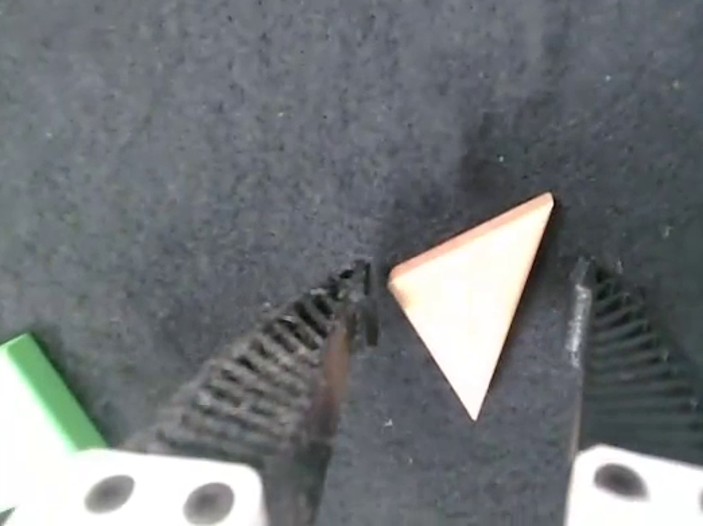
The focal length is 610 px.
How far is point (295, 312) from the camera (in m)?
0.106
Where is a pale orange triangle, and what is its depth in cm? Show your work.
Position in the image: (473, 284)
Opposite edges: (397, 265), (516, 308)
Span in pixels = √((516 − 397)² + (308 − 265)²) = 127 px
True span ≈ 2.6 cm
Depth = focal length × true span ÷ span in pixels = 610 × 2.6 ÷ 127 = 12.5 cm
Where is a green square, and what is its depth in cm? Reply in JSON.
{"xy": [27, 420], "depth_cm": 14.1}
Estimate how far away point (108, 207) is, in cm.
13.3
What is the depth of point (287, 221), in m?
0.129
